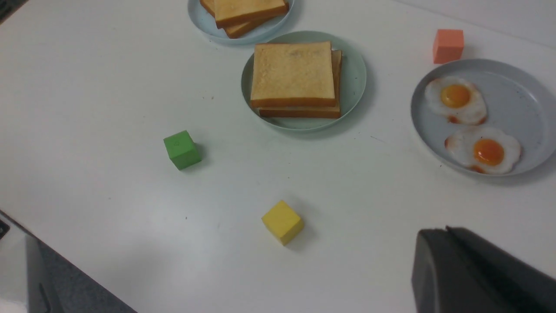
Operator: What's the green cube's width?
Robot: Around 1.5 inches, I'd say.
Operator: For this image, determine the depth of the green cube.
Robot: 20.7 inches.
